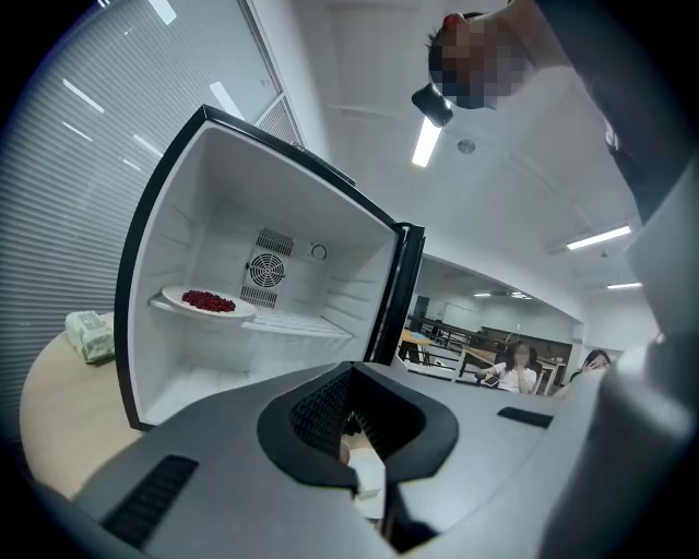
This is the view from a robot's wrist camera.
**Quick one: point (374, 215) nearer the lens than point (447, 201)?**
Yes.

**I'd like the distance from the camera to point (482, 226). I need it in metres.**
2.55 m.

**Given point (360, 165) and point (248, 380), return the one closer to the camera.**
Point (248, 380).

